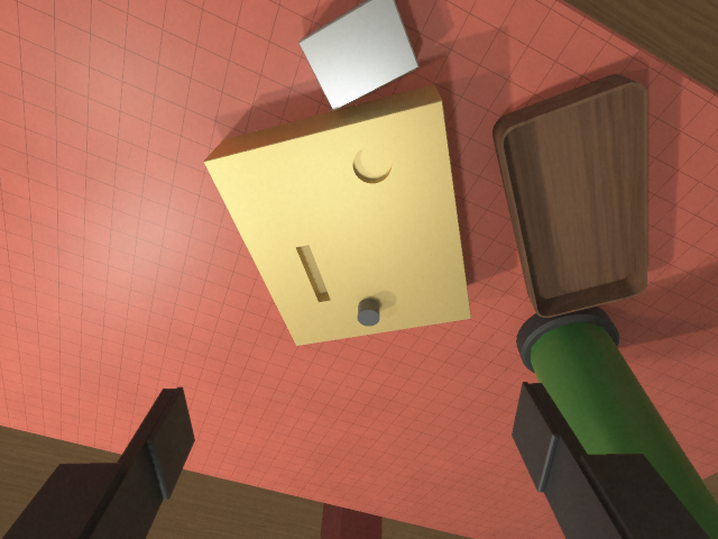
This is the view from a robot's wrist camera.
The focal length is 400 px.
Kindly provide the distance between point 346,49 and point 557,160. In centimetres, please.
17.1
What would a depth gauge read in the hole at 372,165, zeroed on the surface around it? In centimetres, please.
0.5
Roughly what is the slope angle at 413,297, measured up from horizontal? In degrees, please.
0
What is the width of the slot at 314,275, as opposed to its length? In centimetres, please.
1.1
